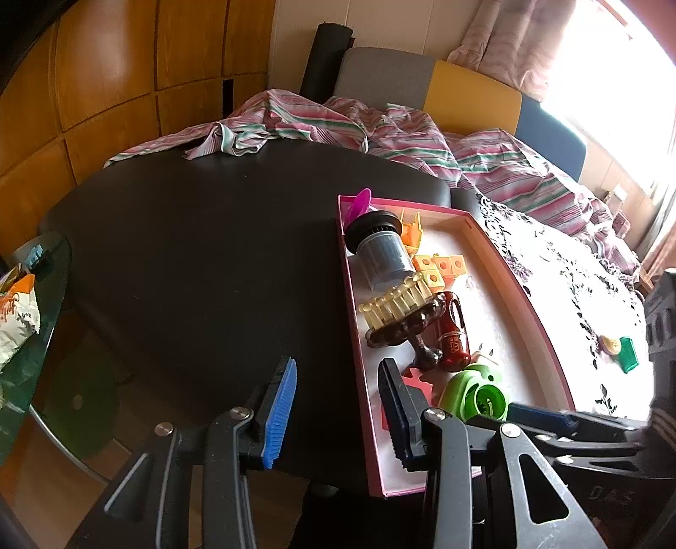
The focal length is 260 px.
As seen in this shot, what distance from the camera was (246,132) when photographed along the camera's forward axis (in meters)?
0.46

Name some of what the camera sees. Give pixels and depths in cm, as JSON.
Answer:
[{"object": "striped cloth", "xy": [380, 131], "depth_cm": 63.6}, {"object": "matt black tabletop", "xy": [211, 237], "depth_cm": 27.0}]

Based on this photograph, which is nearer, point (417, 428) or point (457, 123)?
point (417, 428)

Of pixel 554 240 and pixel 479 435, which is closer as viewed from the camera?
pixel 479 435

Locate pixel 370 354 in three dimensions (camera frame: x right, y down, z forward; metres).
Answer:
(0.027, 0.044, 0.193)

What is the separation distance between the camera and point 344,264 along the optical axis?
0.22 metres

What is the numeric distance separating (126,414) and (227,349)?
0.337 ft

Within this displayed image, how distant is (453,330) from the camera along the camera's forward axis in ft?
0.62

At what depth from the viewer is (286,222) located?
0.30m

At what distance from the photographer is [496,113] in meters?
0.66

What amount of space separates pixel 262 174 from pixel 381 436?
1.336ft

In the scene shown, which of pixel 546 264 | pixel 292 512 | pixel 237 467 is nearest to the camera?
pixel 237 467

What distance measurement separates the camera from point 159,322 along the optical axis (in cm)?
18.9

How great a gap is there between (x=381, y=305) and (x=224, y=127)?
0.51 meters

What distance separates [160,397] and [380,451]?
0.525ft

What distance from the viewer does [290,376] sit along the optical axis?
104 mm

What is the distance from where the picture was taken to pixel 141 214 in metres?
0.29

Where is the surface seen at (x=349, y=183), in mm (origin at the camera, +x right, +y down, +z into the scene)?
(22, -182, 395)
